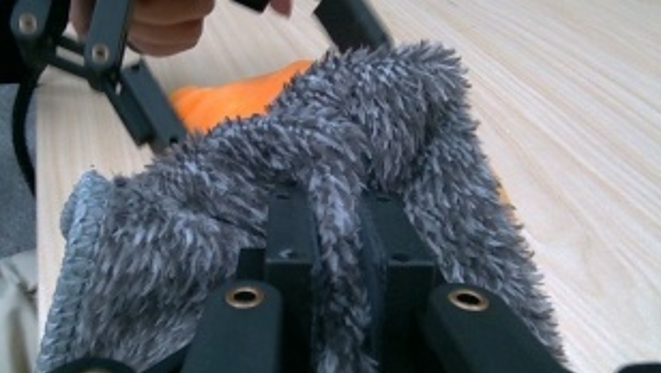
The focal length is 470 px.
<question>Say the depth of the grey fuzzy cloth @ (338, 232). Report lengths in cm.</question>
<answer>8.4 cm.</answer>
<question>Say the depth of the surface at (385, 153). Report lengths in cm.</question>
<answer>9.9 cm.</answer>
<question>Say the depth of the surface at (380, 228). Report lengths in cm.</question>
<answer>8.0 cm.</answer>
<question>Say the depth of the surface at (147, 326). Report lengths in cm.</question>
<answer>8.1 cm.</answer>
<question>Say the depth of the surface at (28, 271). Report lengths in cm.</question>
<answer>32.5 cm.</answer>
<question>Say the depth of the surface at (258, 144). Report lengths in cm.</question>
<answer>9.2 cm.</answer>
